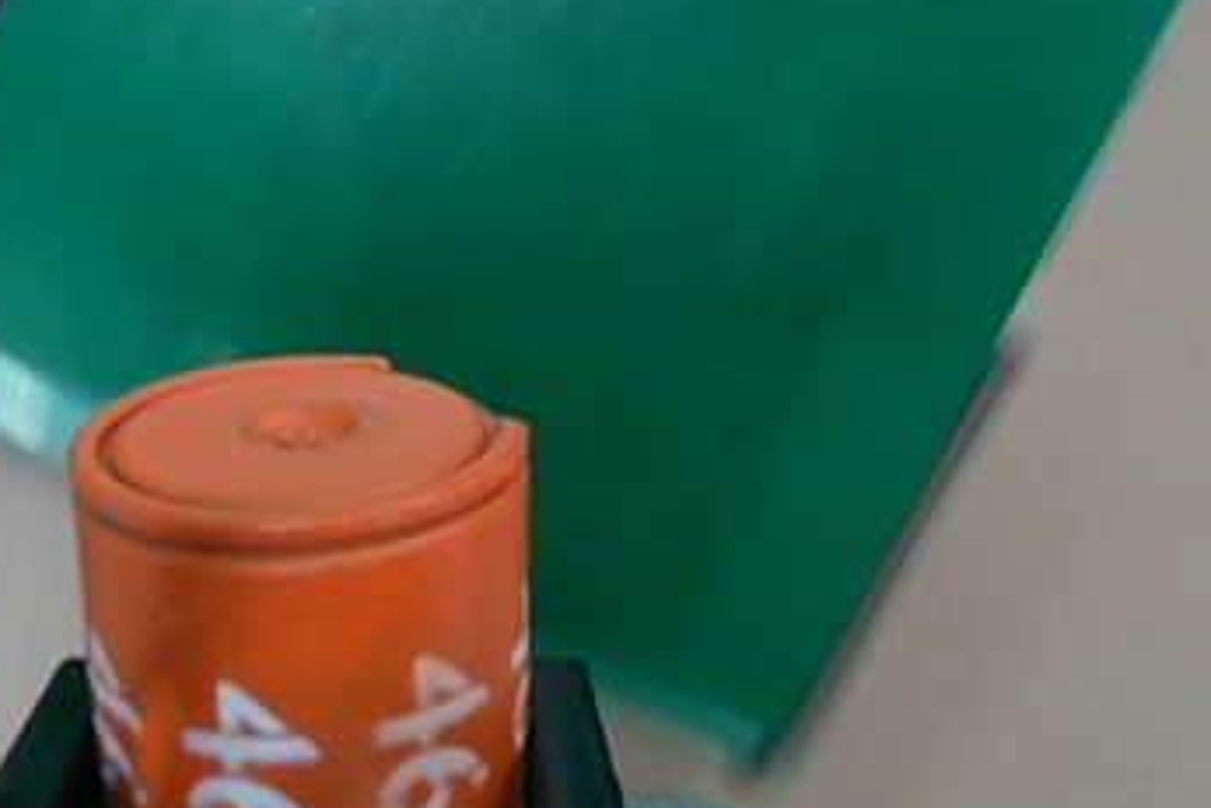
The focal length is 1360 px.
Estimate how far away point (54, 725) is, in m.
0.14
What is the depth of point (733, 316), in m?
0.19
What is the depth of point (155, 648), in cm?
12.0
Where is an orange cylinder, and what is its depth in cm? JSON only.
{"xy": [302, 526], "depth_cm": 11.5}
